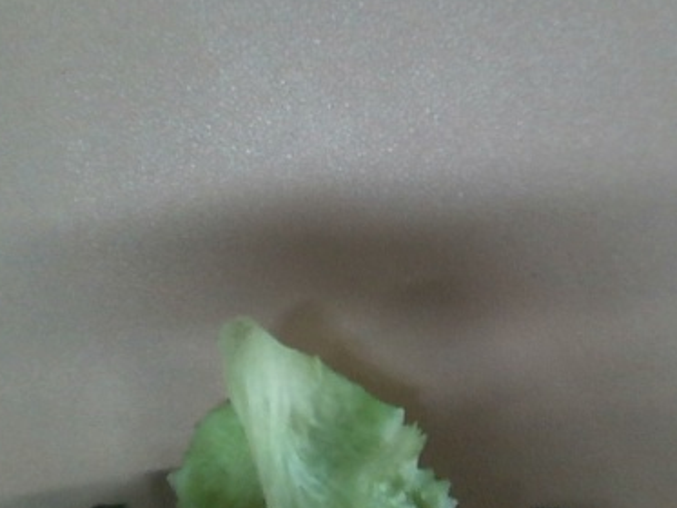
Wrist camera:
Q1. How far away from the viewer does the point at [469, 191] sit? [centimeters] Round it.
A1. 16 centimeters from the camera.

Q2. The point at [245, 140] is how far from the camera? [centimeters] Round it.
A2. It's about 16 centimeters away.

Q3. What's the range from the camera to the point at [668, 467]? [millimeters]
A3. The depth is 160 millimeters.

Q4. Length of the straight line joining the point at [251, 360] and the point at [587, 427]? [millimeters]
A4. Best guess: 81 millimeters.

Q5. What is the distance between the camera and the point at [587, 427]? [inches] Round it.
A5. It's 6 inches away.

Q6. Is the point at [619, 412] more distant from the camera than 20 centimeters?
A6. no

